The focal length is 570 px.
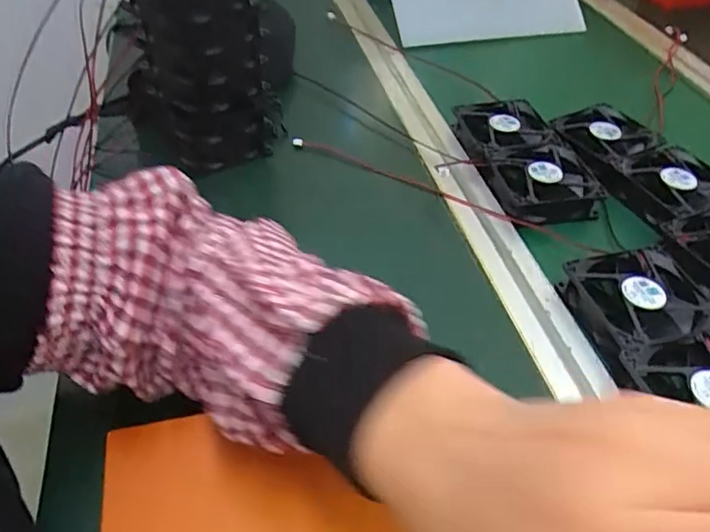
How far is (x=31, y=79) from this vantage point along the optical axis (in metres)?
0.45

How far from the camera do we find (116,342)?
10.57 inches

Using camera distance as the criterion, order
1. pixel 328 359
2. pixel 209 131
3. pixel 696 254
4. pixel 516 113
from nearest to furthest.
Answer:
pixel 328 359 → pixel 696 254 → pixel 209 131 → pixel 516 113

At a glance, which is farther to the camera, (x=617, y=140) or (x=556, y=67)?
(x=556, y=67)

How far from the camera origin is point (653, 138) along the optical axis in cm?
52.8

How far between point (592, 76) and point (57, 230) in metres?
0.91

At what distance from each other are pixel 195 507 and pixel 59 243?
138mm

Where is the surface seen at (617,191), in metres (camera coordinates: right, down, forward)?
(0.226, -0.064, 0.493)

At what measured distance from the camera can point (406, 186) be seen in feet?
1.66

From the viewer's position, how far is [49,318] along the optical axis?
251mm

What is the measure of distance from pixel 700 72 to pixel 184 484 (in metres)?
0.65

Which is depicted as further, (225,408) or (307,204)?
(307,204)

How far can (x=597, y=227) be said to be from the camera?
47.9cm

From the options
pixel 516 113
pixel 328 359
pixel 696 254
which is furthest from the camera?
pixel 516 113

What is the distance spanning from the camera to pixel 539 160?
1.648 feet

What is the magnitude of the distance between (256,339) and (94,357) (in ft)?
0.30

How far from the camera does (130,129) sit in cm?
55.8

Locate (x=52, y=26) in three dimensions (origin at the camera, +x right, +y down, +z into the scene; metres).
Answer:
(-0.221, -0.176, 0.419)

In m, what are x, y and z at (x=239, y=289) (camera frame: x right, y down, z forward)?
(-0.053, 0.011, 0.262)

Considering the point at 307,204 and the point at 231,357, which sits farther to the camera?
the point at 307,204

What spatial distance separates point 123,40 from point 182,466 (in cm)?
36.7

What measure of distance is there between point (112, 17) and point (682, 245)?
48.6 centimetres

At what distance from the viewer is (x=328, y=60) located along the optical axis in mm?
721
